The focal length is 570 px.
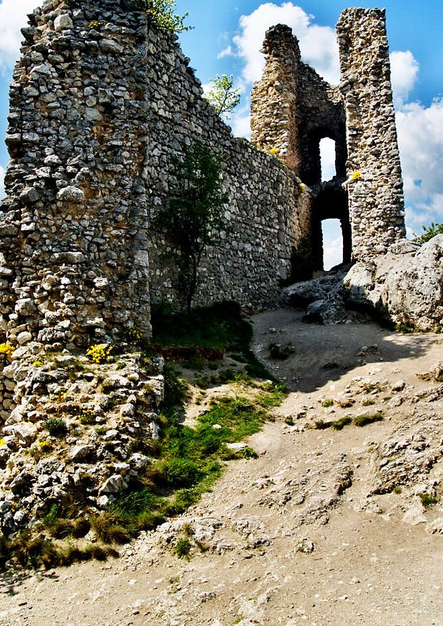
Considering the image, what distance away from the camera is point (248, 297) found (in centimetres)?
1876

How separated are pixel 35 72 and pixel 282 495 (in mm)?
9632

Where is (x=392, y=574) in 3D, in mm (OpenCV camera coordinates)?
(1894, 2889, 6560)

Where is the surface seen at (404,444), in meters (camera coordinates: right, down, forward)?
(2.78, 1.99, 8.89)

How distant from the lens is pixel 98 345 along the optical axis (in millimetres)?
11072

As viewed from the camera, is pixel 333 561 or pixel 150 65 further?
pixel 150 65

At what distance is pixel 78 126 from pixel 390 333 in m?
9.66

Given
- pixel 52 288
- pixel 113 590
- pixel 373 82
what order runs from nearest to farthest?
pixel 113 590 → pixel 52 288 → pixel 373 82

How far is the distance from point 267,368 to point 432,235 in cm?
1049

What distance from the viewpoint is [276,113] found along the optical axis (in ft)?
80.1

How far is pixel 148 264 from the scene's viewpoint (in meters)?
12.3

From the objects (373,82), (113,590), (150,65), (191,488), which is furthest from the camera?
(373,82)

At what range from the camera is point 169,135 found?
1552 centimetres

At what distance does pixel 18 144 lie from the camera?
453 inches

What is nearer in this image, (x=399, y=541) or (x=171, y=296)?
(x=399, y=541)

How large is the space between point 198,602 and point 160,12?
14.3 metres

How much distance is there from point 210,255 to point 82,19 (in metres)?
7.21

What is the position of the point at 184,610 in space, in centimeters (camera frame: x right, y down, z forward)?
(-40, 318, 631)

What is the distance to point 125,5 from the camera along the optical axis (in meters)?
12.8

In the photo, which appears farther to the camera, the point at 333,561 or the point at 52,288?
the point at 52,288

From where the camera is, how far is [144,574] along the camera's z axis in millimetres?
7145

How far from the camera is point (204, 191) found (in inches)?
607

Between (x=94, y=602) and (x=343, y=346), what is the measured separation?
9.50m
